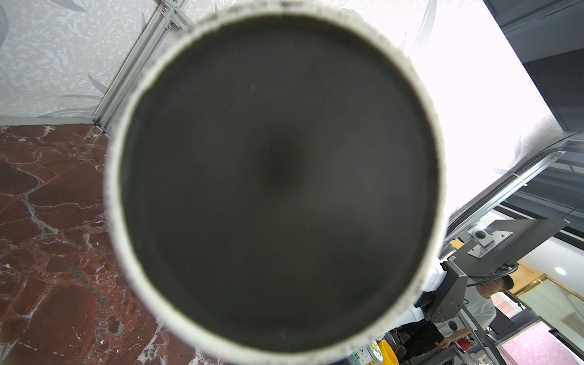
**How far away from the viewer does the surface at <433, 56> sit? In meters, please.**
0.568

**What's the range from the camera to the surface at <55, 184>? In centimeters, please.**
39.1

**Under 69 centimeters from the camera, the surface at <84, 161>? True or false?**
True

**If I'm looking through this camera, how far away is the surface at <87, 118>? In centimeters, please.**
58.0

